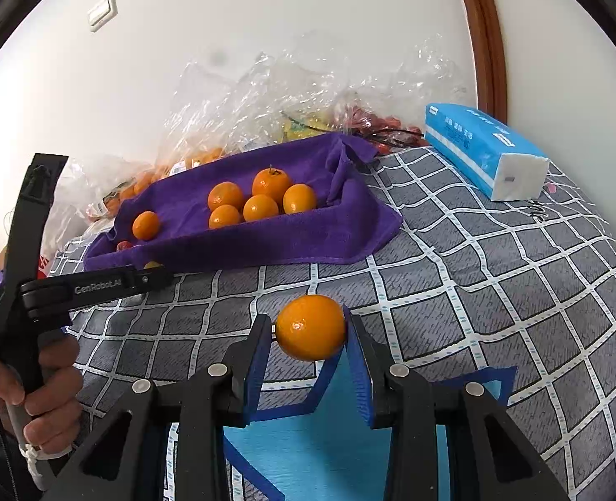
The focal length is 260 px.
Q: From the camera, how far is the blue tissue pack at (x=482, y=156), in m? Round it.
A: About 0.19 m.
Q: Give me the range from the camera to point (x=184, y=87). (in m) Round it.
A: About 0.35 m.
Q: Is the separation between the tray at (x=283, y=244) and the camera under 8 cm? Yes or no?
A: No.
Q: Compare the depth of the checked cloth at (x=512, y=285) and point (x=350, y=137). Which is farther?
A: Point (x=350, y=137).
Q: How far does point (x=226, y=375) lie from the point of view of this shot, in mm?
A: About 73 mm.
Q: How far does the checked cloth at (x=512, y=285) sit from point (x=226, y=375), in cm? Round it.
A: About 17 cm.
